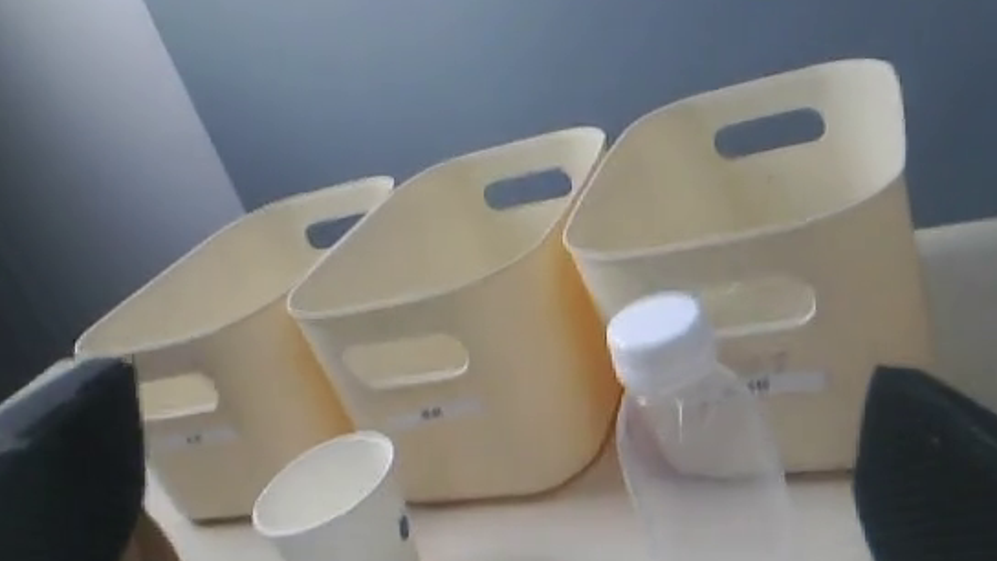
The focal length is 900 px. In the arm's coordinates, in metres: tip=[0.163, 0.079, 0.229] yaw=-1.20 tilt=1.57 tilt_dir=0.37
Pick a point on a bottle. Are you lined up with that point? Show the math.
Bottle: at (706, 497)
Going straight down, the gripper lands: below the image
Error right in the image ~ 0.013 m
Error up in the image ~ 0.184 m
Image right, in the arm's axes = (cos(yaw), sin(yaw)) = (cos(-1.20), sin(-1.20)) = (0.362, -0.932)
Image up, in the arm's axes = (-sin(yaw), cos(yaw)) = (0.932, 0.362)
Move = error right * image right + error up * image up = 0.013 * (0.362, -0.932) + 0.184 * (0.932, 0.362) = (0.176, 0.054) m
New position = tip + move = (0.163, 0.079) + (0.176, 0.054) = (0.339, 0.133) m
Length of the move = sqrt(0.176**2 + 0.054**2) = 0.184 m
Lined up (within 0.02 m)? 0.184 >= 0.02, so no
